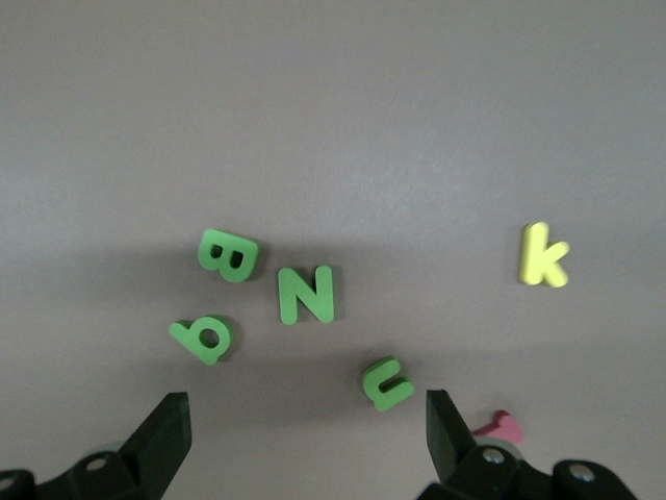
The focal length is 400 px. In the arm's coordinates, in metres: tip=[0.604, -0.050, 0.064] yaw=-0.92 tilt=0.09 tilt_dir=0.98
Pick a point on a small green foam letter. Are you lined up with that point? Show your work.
Small green foam letter: pixel (315, 297)
Going straight down, the gripper lands at: (318, 352)
Gap right in the image ≈ 0.000 m
Gap up in the image ≈ 0.033 m
Image right, in the arm's axes = (cos(yaw), sin(yaw)) = (cos(-0.92), sin(-0.92)) = (0.606, -0.796)
Image up, in the arm's axes = (-sin(yaw), cos(yaw)) = (0.796, 0.606)
Move = gap right × image right + gap up × image up = 0.000 × (0.606, -0.796) + 0.033 × (0.796, 0.606) = (0.026, 0.020) m
New position = tip + move = (0.604, -0.050) + (0.026, 0.020) = (0.630, -0.030) m
Length of the move = √(0.026² + 0.020²) = 0.033 m
Lined up (within 0.02 m)? 0.033 ≥ 0.02, so no
